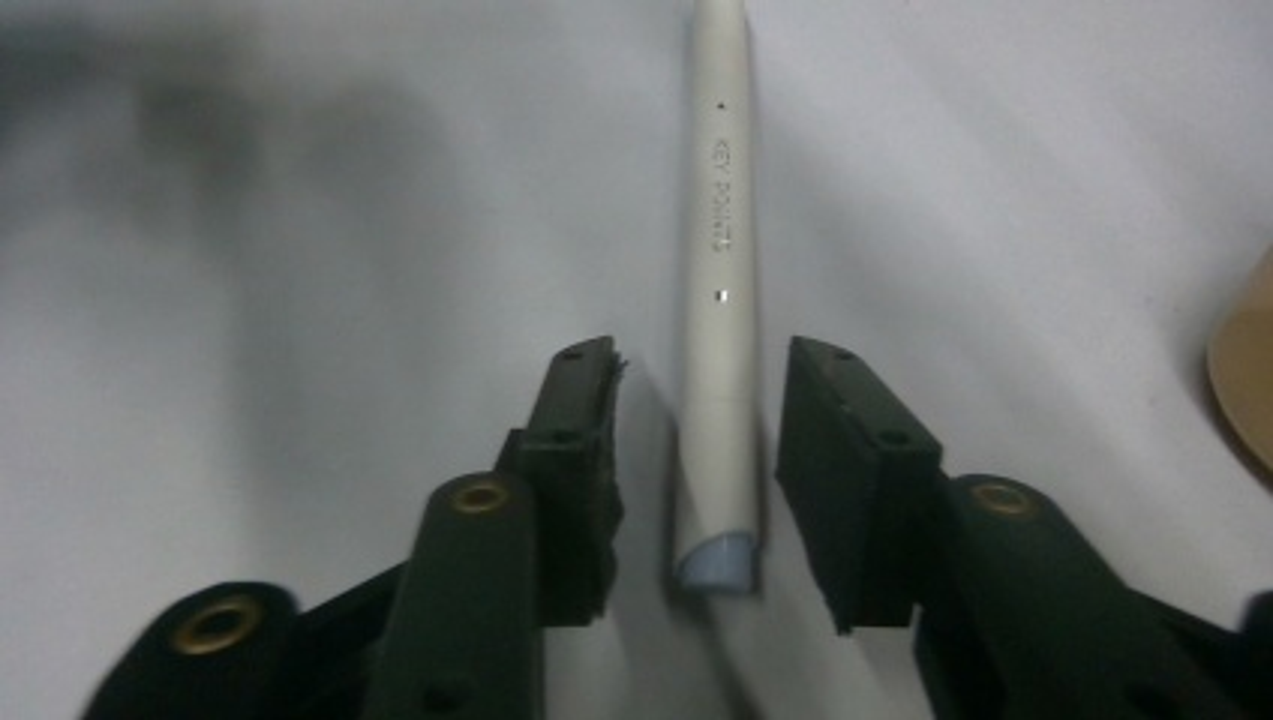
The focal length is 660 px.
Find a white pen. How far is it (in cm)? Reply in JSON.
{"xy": [719, 511], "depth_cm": 9.6}
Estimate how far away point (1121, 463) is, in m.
0.110
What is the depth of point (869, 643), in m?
0.097
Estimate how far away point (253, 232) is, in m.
0.136
